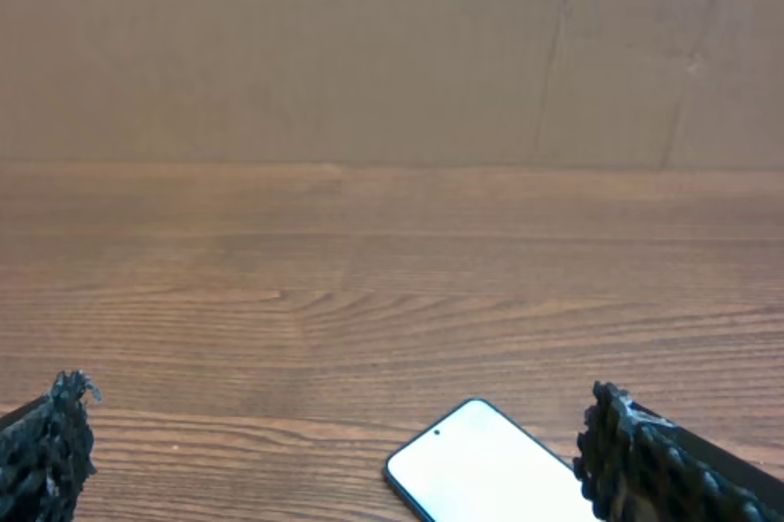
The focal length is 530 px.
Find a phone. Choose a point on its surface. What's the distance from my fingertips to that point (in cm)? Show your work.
Where the fingertips would meet: at (337, 418), depth: about 9.5 cm
Phone: at (472, 472), depth: about 26.2 cm
Ahead = object depth - fingertip depth = 26.2 - 9.5 = 16.7 cm
Right of the fingertips: about 6.6 cm
Down from the fingertips: about 8.7 cm
Distance = sqrt(ahead^2 + right^2 + down^2) = sqrt(16.7^2 + 6.6^2 + 8.7^2) = 20.0 cm
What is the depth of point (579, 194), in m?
0.54
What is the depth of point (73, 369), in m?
0.34
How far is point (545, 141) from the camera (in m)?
0.59
